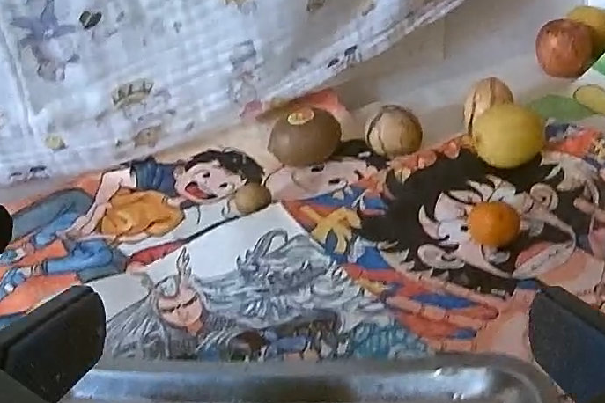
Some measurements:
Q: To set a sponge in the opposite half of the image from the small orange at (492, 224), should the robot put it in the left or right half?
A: left
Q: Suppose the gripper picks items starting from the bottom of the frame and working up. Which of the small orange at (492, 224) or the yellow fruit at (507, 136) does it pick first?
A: the small orange
